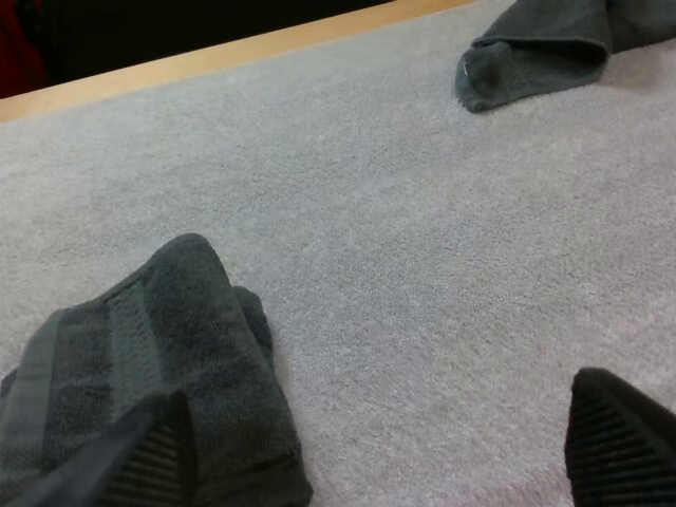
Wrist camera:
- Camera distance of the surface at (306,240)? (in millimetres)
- roughly 458 millimetres
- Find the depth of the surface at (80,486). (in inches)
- roughly 2.8 inches
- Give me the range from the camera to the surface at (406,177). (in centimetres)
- roughly 49.2 centimetres
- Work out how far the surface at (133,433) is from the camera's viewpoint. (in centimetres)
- roughly 8.2 centimetres
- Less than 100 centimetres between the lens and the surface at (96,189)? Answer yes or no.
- yes
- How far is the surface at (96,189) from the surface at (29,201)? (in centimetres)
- roughly 5.4 centimetres
